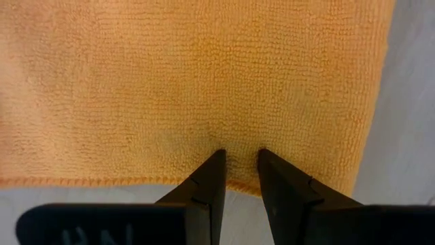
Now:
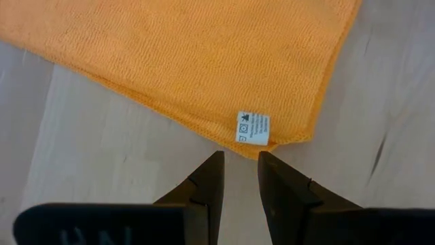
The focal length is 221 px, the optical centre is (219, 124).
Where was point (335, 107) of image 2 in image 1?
[377, 154]
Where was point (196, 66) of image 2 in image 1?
[195, 66]
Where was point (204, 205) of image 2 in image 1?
on the gripper
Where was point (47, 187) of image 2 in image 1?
out of view
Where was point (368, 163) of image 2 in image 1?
hidden
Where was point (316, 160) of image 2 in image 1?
hidden
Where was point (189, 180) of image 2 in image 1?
on the gripper
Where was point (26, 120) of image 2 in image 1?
out of view
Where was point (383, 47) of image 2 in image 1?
out of view
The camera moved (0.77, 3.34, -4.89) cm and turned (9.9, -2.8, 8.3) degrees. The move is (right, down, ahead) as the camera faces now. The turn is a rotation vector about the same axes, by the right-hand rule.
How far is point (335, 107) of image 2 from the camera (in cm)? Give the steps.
In image 1: (377, 154)
Lens distortion: small
Without the rotation = (377, 154) rotated by (-9.9, 2.8, -8.3) degrees = (405, 170)
Parallax in x = 405 - 335 = 70 px
Pixels from centre = 405 - 219 = 186 px
Depth = (focal length * move right - pixels from centre * move ahead) / parallax = (221 * 0.77 - 186 * (-4.89)) / 70 = (170.17 - (-909.54)) / 70 = 1079.71 / 70 = 15.4 cm
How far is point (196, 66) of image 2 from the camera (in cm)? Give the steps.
In image 1: (195, 66)
Lens distortion: small
Without the rotation = (195, 66) rotated by (-9.9, 2.8, -8.3) degrees = (201, 109)
Parallax in y = 109 - 66 = 43 px
Pixels from centre = 109 - 124 = -15 px
Depth = (focal length * move down - pixels from centre * move ahead) / parallax = (221 * 3.34 - (-15) * (-4.89)) / 43 = (738.14 - 73.35) / 43 = 664.79 / 43 = 15.5 cm
